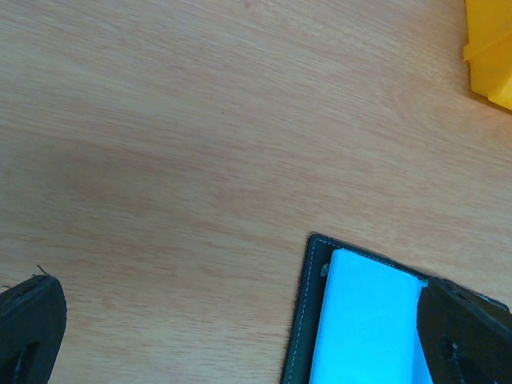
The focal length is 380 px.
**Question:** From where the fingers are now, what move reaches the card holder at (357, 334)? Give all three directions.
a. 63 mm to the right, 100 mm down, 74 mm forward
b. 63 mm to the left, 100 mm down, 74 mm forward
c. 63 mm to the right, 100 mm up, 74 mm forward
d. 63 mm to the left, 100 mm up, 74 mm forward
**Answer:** a

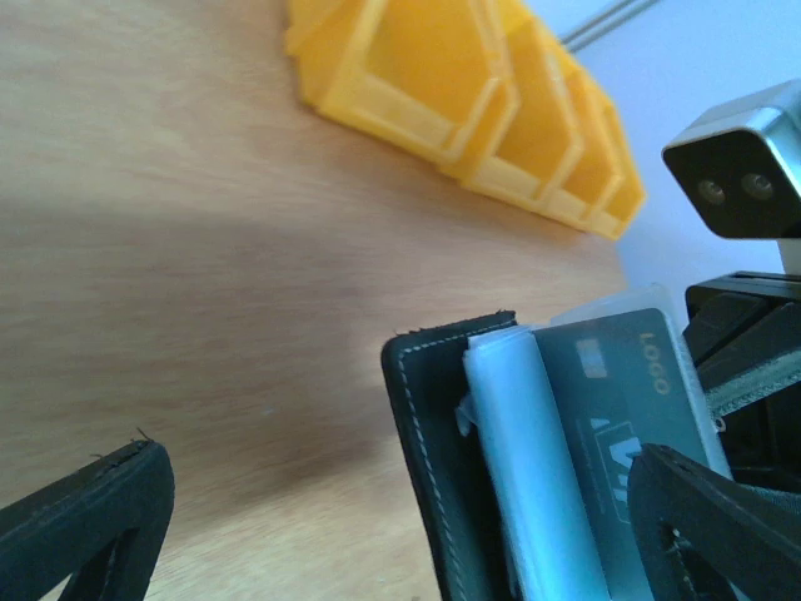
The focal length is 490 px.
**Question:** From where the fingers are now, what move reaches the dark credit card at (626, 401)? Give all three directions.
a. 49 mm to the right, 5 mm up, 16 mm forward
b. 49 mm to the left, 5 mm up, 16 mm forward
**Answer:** a

